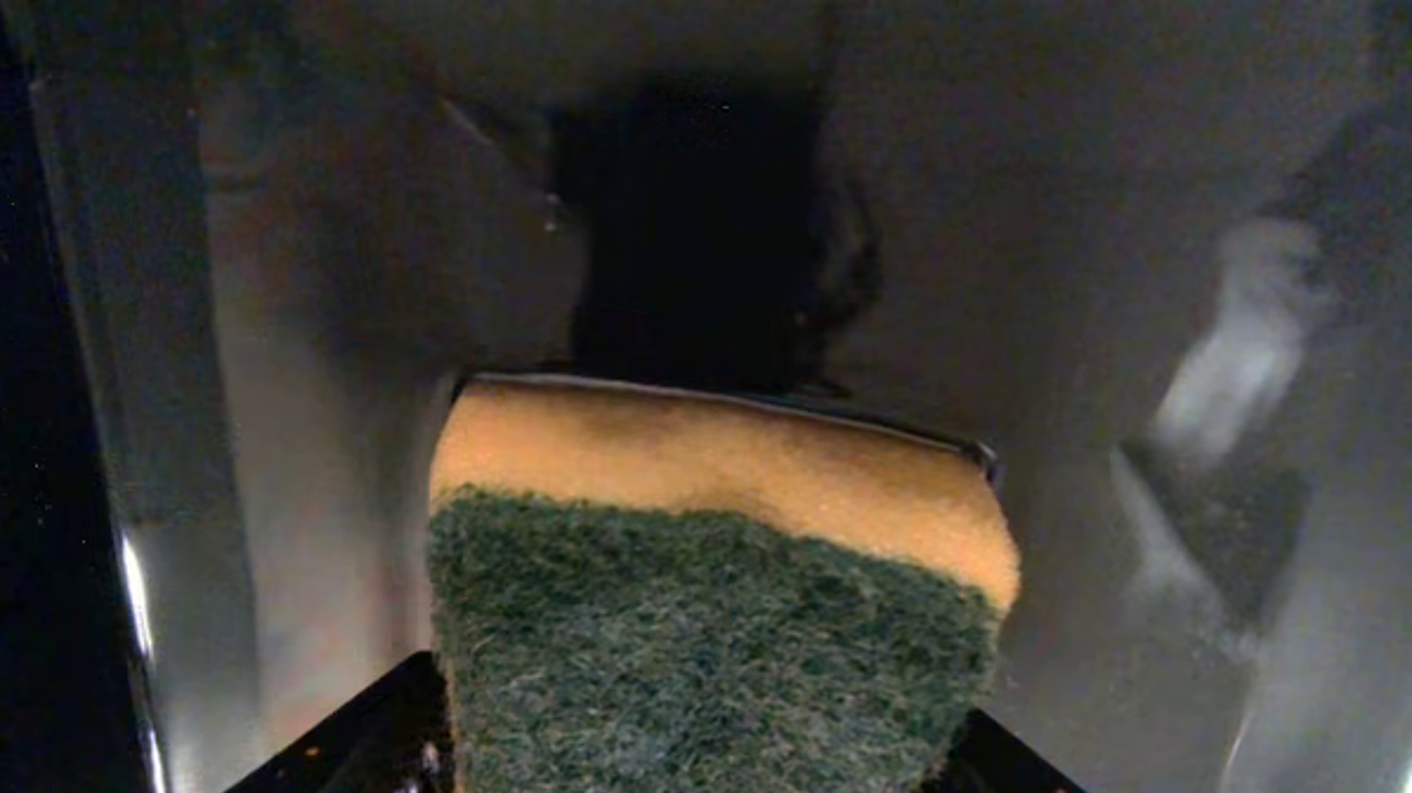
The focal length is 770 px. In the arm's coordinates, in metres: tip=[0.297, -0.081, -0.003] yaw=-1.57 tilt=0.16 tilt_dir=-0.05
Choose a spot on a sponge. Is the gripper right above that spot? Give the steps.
Sponge: at (704, 593)
Going straight down, the gripper lands at: (655, 696)
Offset right in the picture ≈ 0.004 m
Offset up in the picture ≈ 0.026 m
Picture right, in the arm's axes = (cos(yaw), sin(yaw)) = (cos(-1.57), sin(-1.57)) = (0.001, -1.000)
Picture up, in the arm's axes = (-sin(yaw), cos(yaw)) = (1.000, 0.001)
Move = offset right × picture right + offset up × picture up = 0.004 × (0.001, -1.000) + 0.026 × (1.000, 0.001) = (0.026, -0.004) m
Target = tip + move = (0.297, -0.081) + (0.026, -0.004) = (0.323, -0.085) m
Distance to move = √(0.026² + (-0.004)²) = 0.026 m
Lined up (within 0.02 m)? 0.026 ≥ 0.02, so no
